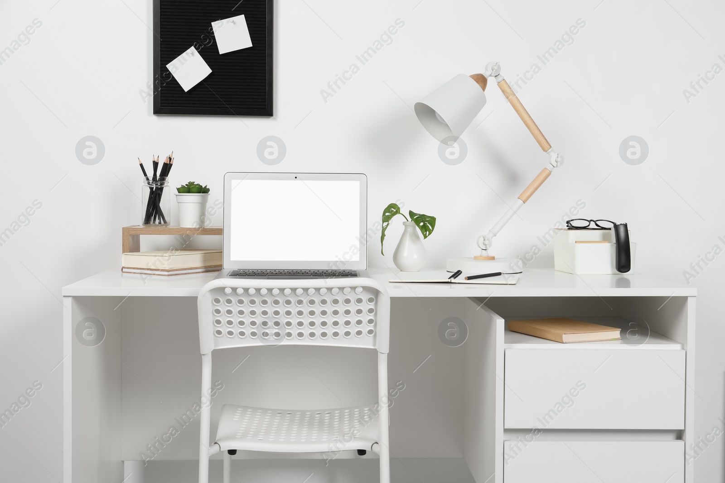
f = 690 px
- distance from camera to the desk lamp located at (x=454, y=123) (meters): 1.54
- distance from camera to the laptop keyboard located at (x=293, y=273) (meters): 1.52
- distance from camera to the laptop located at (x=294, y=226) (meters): 1.56
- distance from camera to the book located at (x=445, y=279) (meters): 1.47
